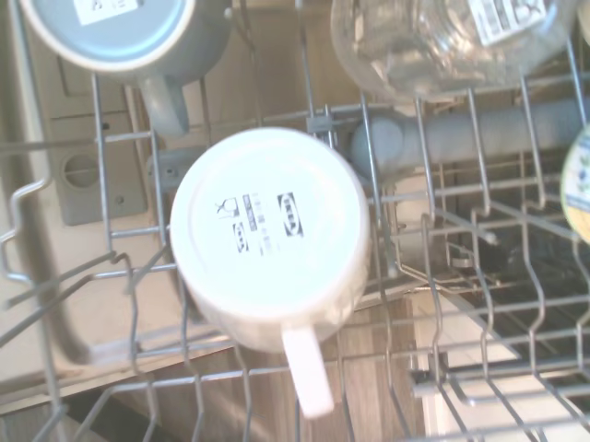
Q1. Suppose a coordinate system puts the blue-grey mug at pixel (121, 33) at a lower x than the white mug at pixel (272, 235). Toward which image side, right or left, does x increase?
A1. right

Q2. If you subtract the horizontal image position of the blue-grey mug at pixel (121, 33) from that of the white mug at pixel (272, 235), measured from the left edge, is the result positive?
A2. yes

